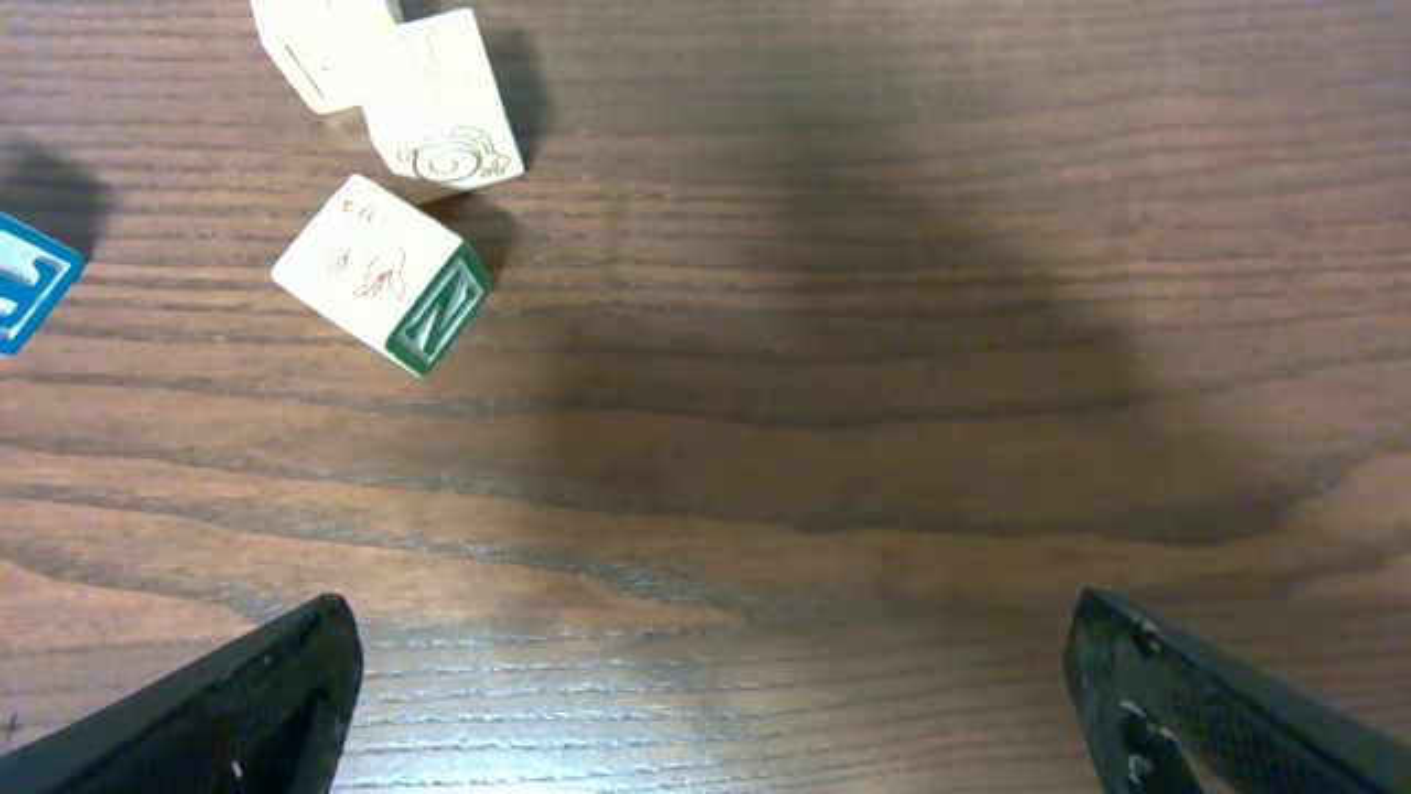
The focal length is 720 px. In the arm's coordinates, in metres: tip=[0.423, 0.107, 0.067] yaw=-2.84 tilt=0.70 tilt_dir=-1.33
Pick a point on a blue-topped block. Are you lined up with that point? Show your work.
Blue-topped block: at (40, 265)
Going straight down, the gripper lands at: (683, 630)
Error right in the picture ≈ -0.155 m
Error up in the picture ≈ 0.082 m
Picture right, in the arm's axes = (cos(yaw), sin(yaw)) = (cos(-2.84), sin(-2.84)) = (-0.955, -0.297)
Picture up, in the arm's axes = (-sin(yaw), cos(yaw)) = (0.297, -0.955)
Move = error right * picture right + error up * picture up = -0.155 * (-0.955, -0.297) + 0.082 * (0.297, -0.955) = (0.172, -0.032) m
New position = tip + move = (0.423, 0.107) + (0.172, -0.032) = (0.595, 0.075) m
Distance to move = sqrt(0.172^2 + (-0.032)^2) = 0.175 m
Lined up (within 0.02 m)? 0.175 >= 0.02, so no
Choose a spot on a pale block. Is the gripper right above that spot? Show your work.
Pale block: at (384, 272)
Going straight down, the gripper lands at: (683, 630)
Error right in the picture ≈ -0.066 m
Error up in the picture ≈ 0.074 m
Picture right, in the arm's axes = (cos(yaw), sin(yaw)) = (cos(-2.84), sin(-2.84)) = (-0.955, -0.297)
Picture up, in the arm's axes = (-sin(yaw), cos(yaw)) = (0.297, -0.955)
Move = error right * picture right + error up * picture up = -0.066 * (-0.955, -0.297) + 0.074 * (0.297, -0.955) = (0.085, -0.051) m
New position = tip + move = (0.423, 0.107) + (0.085, -0.051) = (0.508, 0.056) m
Distance to move = sqrt(0.085^2 + (-0.051)^2) = 0.099 m
Lined up (within 0.02 m)? 0.099 >= 0.02, so no
